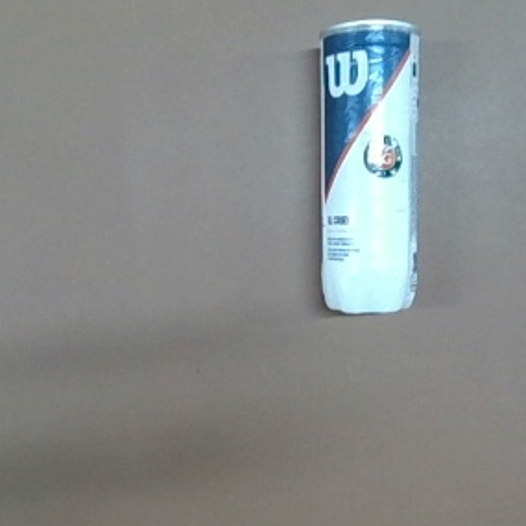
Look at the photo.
The can at pixel (370, 58) width?
A) 12.4 centimetres
B) 3.9 centimetres
C) 7.0 centimetres
D) 2.2 centimetres
C) 7.0 centimetres
What's the end-to-end length of the can at pixel (370, 58)?
A) 33.0 centimetres
B) 20.8 centimetres
B) 20.8 centimetres
